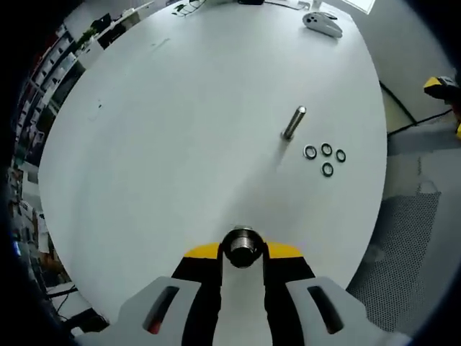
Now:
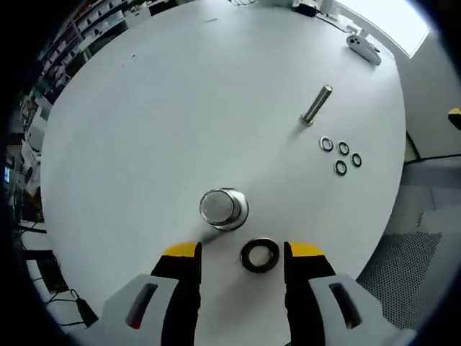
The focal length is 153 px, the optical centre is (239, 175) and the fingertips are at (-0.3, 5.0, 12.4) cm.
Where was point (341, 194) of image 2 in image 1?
[332, 194]
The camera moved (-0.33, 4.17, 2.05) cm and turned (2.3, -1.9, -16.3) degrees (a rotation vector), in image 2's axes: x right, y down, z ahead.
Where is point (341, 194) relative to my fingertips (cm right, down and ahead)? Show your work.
In image 1: (332, 194)
Lens distortion: too large to triangulate
Estimated depth ~ 14.5 cm
Right of the camera ~ 11.6 cm
Down from the camera ~ 2.2 cm
From the fingertips = (right, down, depth) - fingertips = (11.6, 2.2, 14.5) - (-0.3, 5.0, 12.4) = (11.9, -2.8, 2.1) cm
Between the fingers? no
